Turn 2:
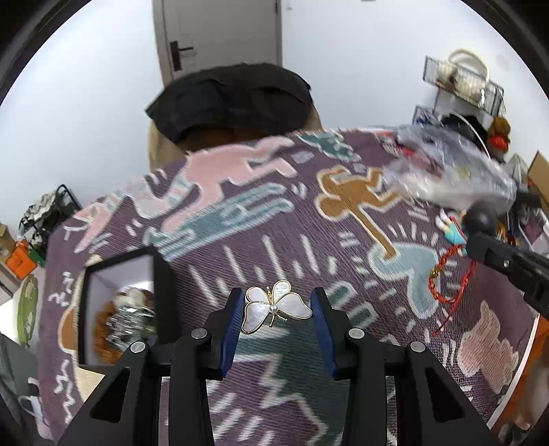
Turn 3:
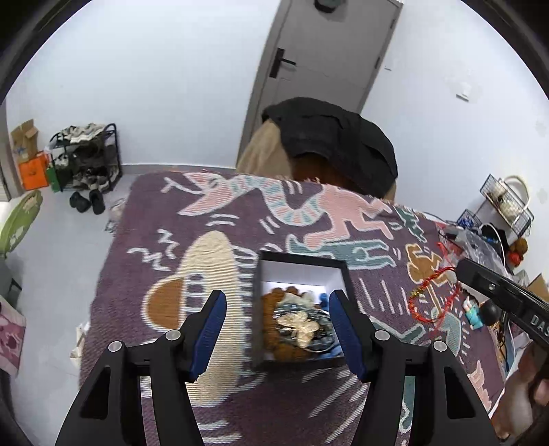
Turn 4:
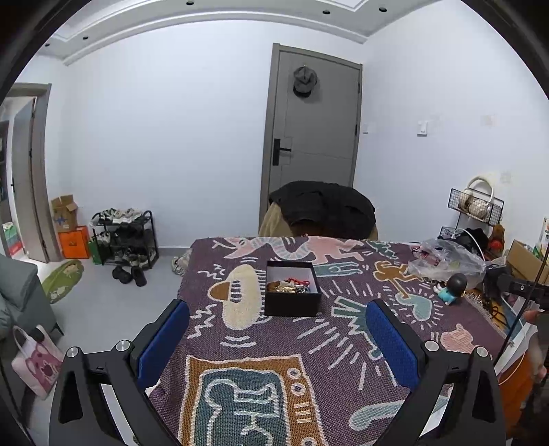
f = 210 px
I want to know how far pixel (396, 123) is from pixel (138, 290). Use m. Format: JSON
{"estimate_m": 2.374}
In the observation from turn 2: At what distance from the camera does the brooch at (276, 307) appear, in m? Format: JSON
{"estimate_m": 0.116}
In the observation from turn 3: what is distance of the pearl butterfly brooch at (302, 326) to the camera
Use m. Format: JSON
{"estimate_m": 0.200}
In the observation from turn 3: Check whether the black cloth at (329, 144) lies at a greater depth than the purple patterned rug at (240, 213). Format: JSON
{"estimate": true}
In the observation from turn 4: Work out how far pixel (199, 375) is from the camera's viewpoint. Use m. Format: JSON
{"estimate_m": 0.245}
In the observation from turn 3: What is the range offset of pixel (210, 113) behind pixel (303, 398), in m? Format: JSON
{"estimate_m": 1.107}
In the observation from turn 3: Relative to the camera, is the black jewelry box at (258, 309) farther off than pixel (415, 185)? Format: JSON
{"estimate": false}
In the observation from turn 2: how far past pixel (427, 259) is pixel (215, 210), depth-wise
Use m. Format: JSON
{"estimate_m": 0.062}
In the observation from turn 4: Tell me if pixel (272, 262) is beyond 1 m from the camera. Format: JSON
{"estimate": false}
